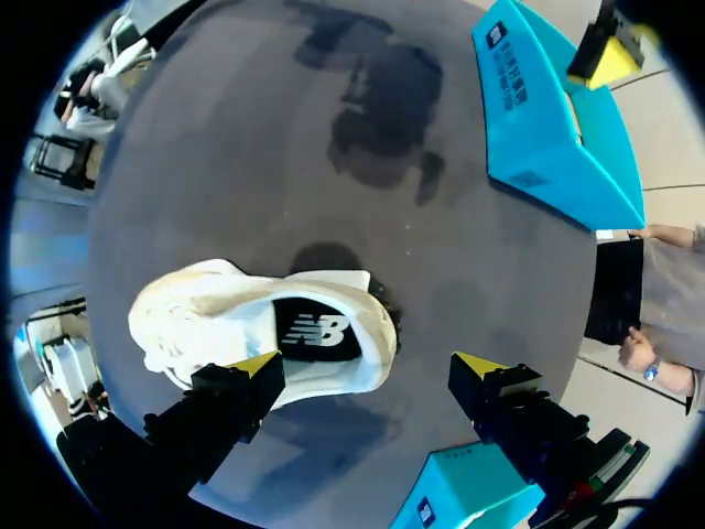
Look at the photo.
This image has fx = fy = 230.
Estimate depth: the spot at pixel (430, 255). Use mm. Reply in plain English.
The spot at pixel (430, 255) sits 247 millimeters from the camera.
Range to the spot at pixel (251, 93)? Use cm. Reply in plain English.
The z-distance from the camera to the spot at pixel (251, 93) is 20.1 centimeters.
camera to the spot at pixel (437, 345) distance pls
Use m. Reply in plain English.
In this image, the depth of the spot at pixel (437, 345) is roughly 0.256 meters.
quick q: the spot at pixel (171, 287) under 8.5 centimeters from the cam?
no
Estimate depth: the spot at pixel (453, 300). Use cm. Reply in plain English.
The depth of the spot at pixel (453, 300) is 25.5 centimeters.
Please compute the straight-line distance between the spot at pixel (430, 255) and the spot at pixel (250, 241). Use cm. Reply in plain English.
The segment joining the spot at pixel (430, 255) and the spot at pixel (250, 241) has a length of 19.2 centimeters.
